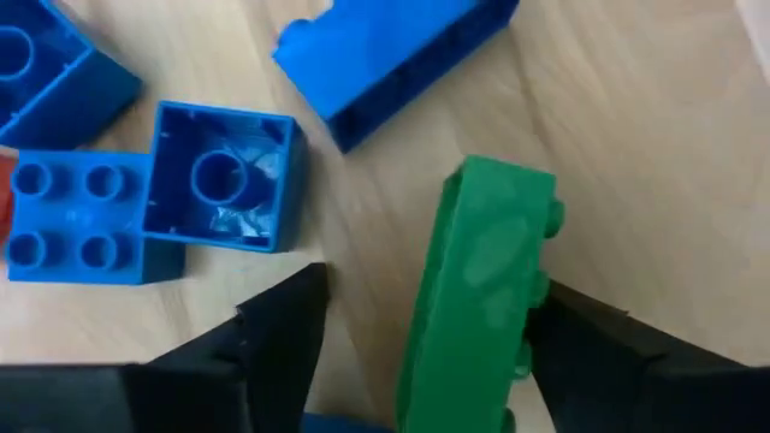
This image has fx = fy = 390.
Query: Need the left-right offset of the green block at (483,289) wrt the fingertips. Measure in mm. Return JSON. Use signs: + is right.
Result: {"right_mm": 7}
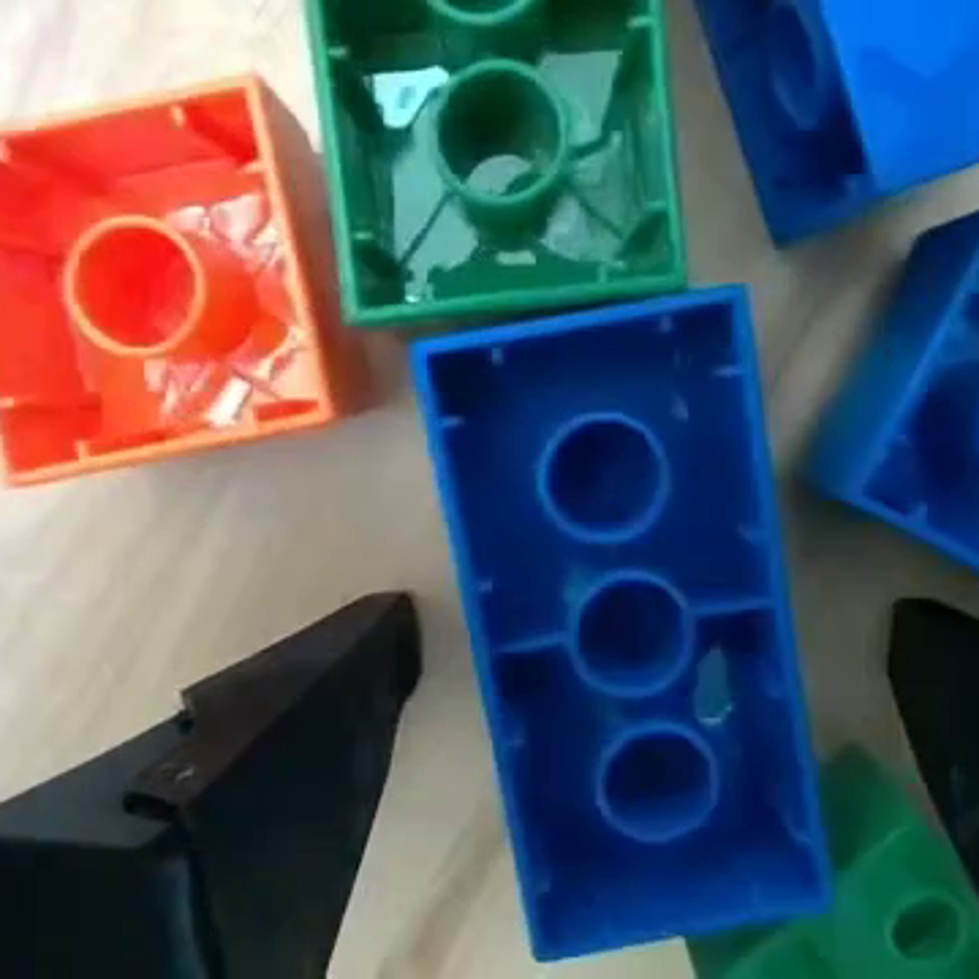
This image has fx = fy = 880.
Query: Need the left-right offset of the green block at (490,150) wrt the fingertips. Measure in mm. Return JSON. Count right as positive.
Result: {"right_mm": -18}
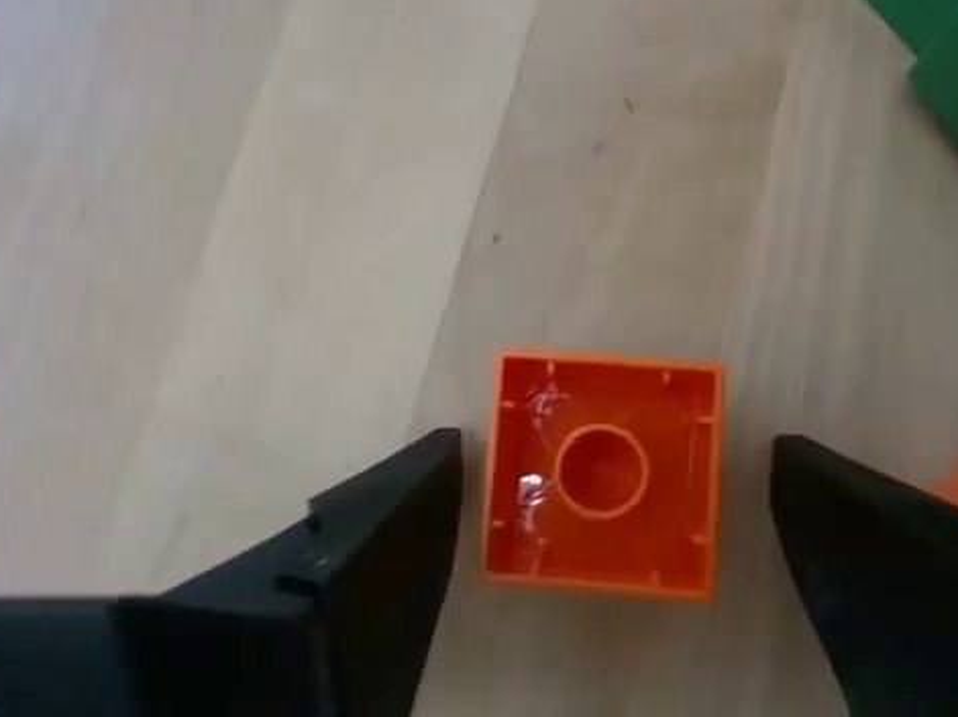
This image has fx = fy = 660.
Query: Need the left-right offset of the orange block at (606,475) wrt the fingertips. Measure in mm. Return JSON. Count right as positive.
Result: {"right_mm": -4}
